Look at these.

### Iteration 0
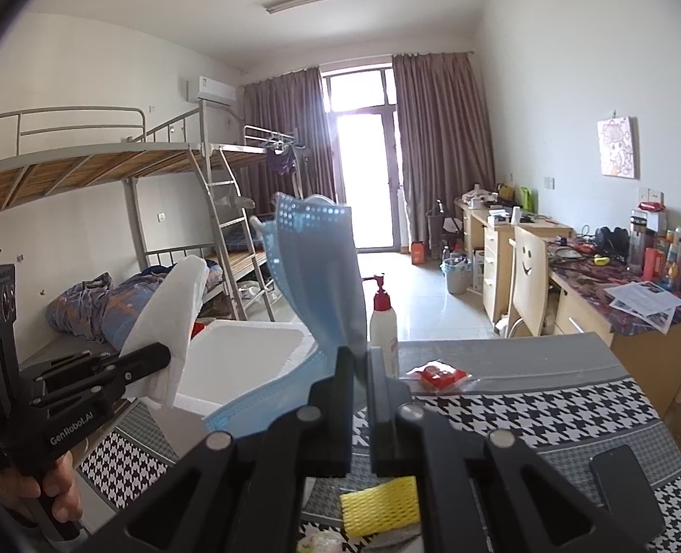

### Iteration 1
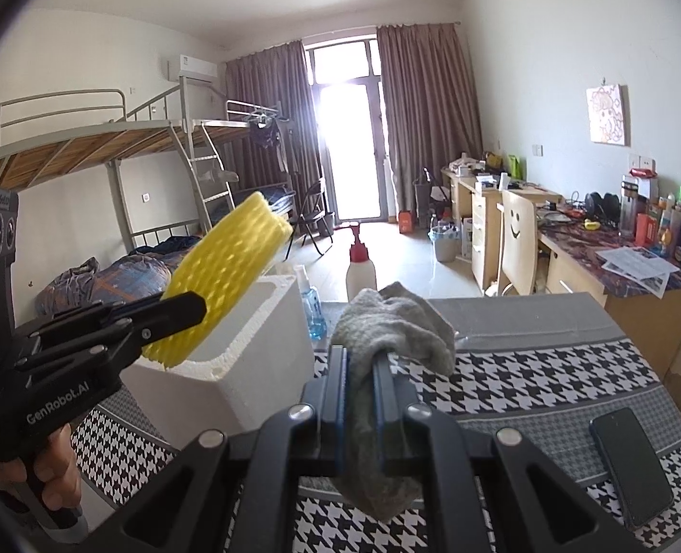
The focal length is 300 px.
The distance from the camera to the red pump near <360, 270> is 38.8 cm.
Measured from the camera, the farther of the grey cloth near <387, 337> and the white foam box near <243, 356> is the white foam box.
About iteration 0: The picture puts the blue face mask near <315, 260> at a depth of 10.0 cm.
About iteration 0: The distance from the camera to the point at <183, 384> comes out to 30.3 cm.
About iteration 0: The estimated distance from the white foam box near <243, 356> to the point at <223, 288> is 185.9 cm.
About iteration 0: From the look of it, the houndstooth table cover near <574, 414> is 29.7 cm from the camera.
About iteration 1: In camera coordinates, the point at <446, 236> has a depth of 241.4 cm.
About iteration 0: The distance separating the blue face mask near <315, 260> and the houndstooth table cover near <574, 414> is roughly 45.5 cm.
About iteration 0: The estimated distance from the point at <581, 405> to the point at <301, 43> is 430.8 cm.
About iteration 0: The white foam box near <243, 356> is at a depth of 38.3 cm.
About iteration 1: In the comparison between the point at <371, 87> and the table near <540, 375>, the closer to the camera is the table near <540, 375>.
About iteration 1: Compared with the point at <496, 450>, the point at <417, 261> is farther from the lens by 255.8 cm.
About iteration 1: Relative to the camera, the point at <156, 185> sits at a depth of 250.0 cm.
